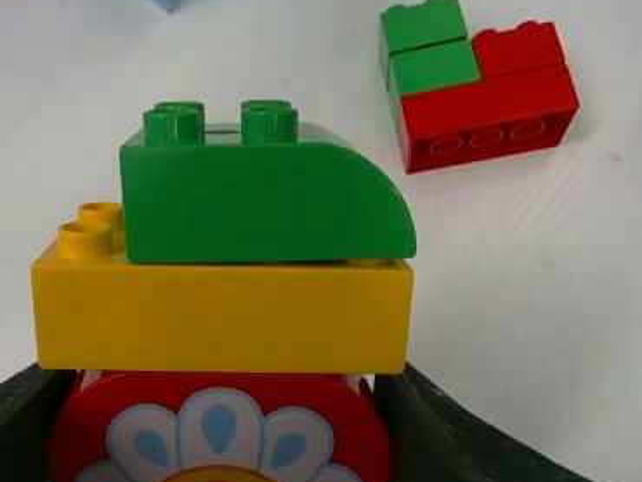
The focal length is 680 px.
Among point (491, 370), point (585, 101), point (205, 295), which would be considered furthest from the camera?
point (585, 101)

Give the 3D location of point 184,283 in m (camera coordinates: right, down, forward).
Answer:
(-0.022, 0.007, 0.108)

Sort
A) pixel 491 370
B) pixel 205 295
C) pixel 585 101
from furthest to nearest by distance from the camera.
pixel 585 101
pixel 491 370
pixel 205 295

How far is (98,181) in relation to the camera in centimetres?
30.4

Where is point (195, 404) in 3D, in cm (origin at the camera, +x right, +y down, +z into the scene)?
(-2.2, 2.8, 11.3)

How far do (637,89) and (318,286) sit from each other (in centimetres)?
24.0

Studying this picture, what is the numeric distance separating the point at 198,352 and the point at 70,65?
26.2 centimetres

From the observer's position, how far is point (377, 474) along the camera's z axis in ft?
0.400

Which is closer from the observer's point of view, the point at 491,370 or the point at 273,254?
the point at 273,254

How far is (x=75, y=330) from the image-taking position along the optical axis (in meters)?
0.109

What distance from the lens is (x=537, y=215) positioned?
0.284m

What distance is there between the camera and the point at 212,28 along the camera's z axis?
1.077ft

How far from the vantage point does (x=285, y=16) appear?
12.88 inches

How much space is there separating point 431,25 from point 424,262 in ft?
0.309

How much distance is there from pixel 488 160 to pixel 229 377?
0.679 feet

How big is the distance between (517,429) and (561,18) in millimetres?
179

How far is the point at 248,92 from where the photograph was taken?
1.031 ft

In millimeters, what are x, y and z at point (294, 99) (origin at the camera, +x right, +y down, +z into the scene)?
(-13, -63, 311)

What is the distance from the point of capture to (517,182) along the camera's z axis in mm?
289

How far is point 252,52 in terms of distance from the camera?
1.054ft

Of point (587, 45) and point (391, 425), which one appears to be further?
point (587, 45)

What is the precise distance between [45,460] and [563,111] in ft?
0.731

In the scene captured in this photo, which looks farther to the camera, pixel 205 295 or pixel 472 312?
pixel 472 312
